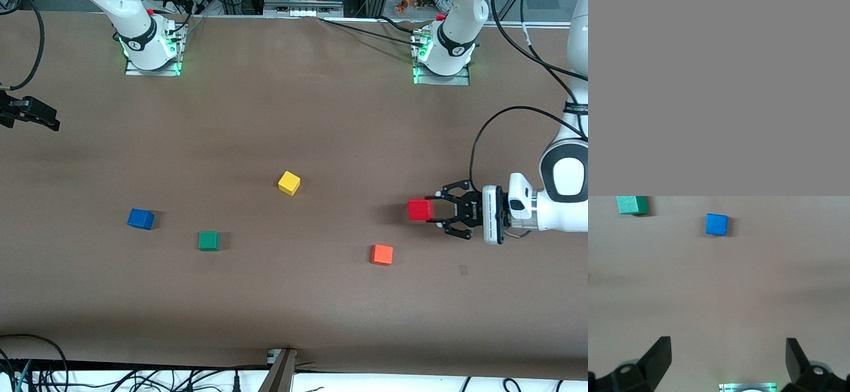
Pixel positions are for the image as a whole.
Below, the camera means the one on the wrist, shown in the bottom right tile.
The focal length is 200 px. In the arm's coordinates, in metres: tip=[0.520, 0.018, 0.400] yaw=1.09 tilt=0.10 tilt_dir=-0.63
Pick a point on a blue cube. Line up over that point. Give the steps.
Blue cube: pixel (716, 224)
Going straight down, the gripper lands at: (740, 262)
Offset right in the picture: about -0.055 m
Offset up in the picture: about 0.104 m
Picture right, in the arm's axes = (cos(yaw), sin(yaw)) = (cos(1.09), sin(1.09)) = (0.462, 0.887)
Picture up, in the arm's axes = (-sin(yaw), cos(yaw)) = (-0.887, 0.462)
Move = offset right * picture right + offset up * picture up = -0.055 * (0.462, 0.887) + 0.104 * (-0.887, 0.462) = (-0.118, -0.001) m
Goal = tip + move = (0.520, 0.018) + (-0.118, -0.001) = (0.402, 0.017) m
Distance to move = sqrt((-0.118)^2 + (-0.001)^2) = 0.118 m
Already lined up (within 0.02 m)? 0.118 >= 0.02, so no
